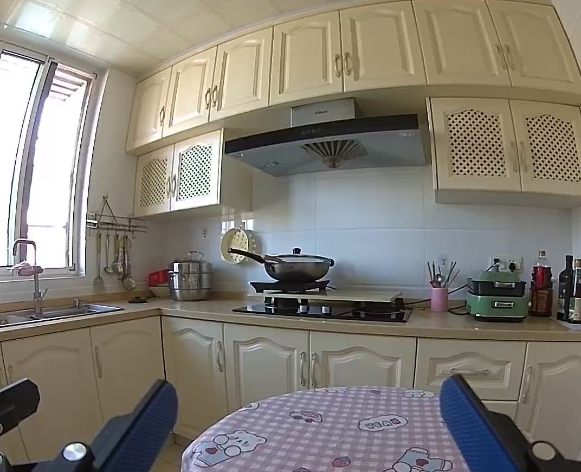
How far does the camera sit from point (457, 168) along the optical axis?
1305 millimetres

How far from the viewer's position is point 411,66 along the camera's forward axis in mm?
1298

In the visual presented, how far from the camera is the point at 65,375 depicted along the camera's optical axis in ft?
3.42

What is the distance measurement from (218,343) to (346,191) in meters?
1.06

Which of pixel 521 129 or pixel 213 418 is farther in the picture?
pixel 213 418

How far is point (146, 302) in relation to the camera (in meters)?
1.82

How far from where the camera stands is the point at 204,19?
1.58 m

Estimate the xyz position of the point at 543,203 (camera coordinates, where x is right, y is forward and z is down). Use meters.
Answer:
(1.212, 1.275, -0.211)

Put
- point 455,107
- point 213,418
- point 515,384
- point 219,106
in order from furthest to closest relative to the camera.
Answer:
point 219,106 → point 213,418 → point 455,107 → point 515,384

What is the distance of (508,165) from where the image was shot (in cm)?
120.5

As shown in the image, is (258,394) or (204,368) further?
(204,368)

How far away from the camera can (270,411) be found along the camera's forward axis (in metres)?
0.61

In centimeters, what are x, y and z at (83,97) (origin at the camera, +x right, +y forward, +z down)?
(-143.7, 187.2, -102.6)

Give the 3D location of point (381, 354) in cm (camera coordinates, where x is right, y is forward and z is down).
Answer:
(32.9, 112.0, 42.4)

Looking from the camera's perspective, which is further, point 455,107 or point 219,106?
point 219,106

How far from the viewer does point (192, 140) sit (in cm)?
196.3

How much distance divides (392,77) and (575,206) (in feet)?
3.56

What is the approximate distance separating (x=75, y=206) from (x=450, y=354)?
2.19m

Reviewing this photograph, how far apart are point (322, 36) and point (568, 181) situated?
1.36 meters

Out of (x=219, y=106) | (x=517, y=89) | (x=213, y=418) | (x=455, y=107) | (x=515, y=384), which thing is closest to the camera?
(x=515, y=384)

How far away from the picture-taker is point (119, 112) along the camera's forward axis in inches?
79.42

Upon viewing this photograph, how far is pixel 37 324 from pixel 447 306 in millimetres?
1795

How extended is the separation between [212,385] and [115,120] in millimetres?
1829
